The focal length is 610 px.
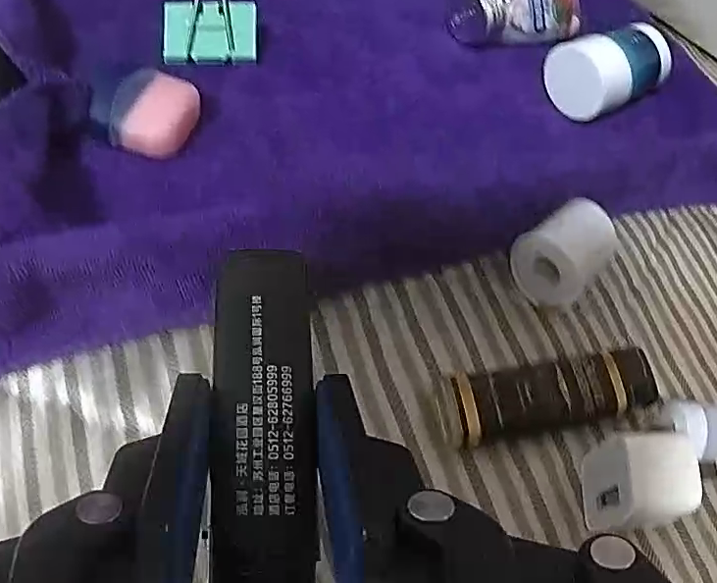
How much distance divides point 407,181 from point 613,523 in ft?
0.40

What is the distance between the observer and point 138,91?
0.20m

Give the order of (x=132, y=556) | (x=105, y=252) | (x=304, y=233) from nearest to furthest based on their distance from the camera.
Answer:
(x=132, y=556) < (x=105, y=252) < (x=304, y=233)

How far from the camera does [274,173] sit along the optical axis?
21.8cm

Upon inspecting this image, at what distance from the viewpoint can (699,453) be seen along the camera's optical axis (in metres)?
0.17

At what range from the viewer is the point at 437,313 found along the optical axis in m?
0.20

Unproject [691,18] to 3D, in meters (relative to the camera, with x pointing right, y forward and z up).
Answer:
(0.237, 0.338, 0.177)

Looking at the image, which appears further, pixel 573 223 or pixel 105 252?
pixel 573 223

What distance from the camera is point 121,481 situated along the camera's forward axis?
0.09 metres

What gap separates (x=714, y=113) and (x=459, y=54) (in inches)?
5.39

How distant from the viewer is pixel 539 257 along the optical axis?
200 mm

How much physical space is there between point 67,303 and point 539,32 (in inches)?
10.35

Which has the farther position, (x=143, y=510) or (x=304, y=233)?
(x=304, y=233)

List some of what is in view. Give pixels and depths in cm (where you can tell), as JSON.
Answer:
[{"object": "white-and-blue jar", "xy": [609, 69], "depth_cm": 24.7}, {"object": "small clear bottle", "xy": [516, 5]}, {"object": "purple towel", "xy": [339, 157], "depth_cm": 22.9}, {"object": "brown-gold tube", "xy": [550, 397], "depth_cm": 18.1}, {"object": "white charger", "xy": [639, 481], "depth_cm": 15.3}, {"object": "green binder clip", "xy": [212, 29], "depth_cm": 24.1}]

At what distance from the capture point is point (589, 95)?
10.01 inches

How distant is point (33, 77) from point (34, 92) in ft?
0.06

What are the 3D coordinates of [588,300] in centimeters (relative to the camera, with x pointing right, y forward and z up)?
(8.9, 21.9, -0.5)

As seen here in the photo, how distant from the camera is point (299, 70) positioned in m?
0.25
